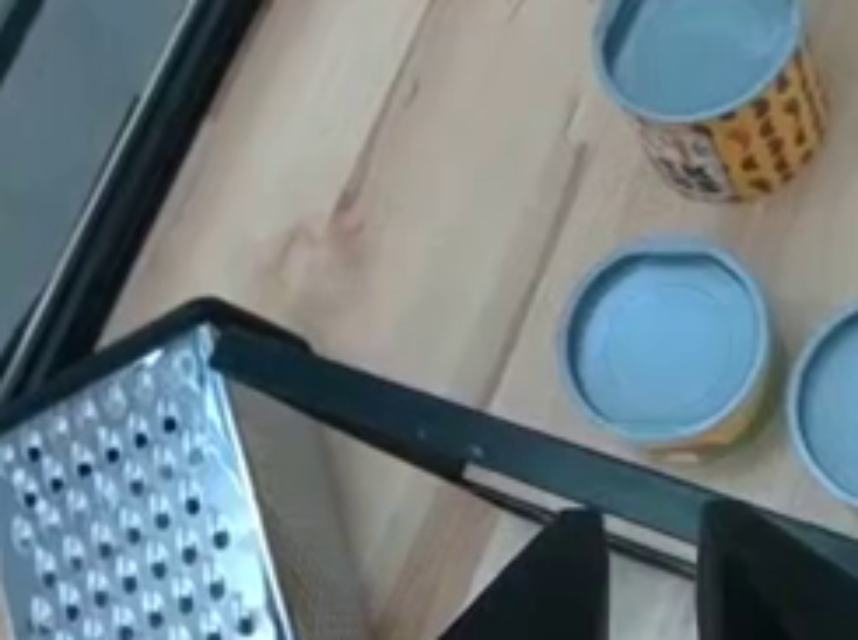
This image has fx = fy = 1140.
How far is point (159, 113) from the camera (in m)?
0.539
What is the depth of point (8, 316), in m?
1.789
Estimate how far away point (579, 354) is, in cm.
35.4
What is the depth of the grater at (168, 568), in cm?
41.2
